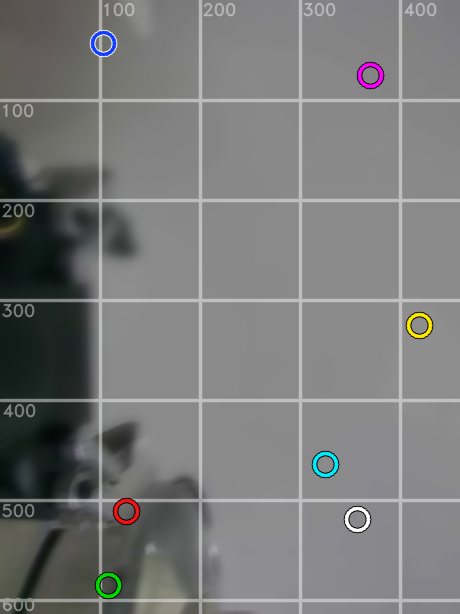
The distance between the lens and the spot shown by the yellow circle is 57 cm.
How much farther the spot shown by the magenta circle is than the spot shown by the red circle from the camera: 28 cm.
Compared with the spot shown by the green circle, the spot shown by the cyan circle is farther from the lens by 36 cm.
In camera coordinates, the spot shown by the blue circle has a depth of 61 cm.
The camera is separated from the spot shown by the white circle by 59 cm.
